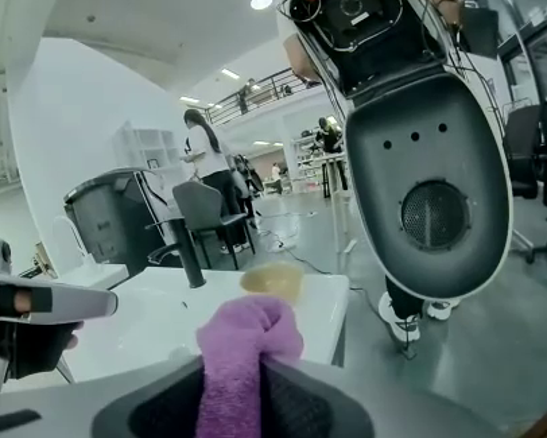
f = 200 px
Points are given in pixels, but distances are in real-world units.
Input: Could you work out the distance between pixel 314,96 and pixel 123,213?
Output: About 5013 mm.
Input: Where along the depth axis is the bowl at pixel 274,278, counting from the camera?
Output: About 369 mm.
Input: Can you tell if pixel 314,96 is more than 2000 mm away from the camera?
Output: Yes.
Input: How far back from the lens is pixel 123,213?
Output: About 1108 mm.
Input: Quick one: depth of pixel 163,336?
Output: About 285 mm.
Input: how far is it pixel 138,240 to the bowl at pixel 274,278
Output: About 1220 mm.
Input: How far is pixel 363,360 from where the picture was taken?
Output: About 623 mm.
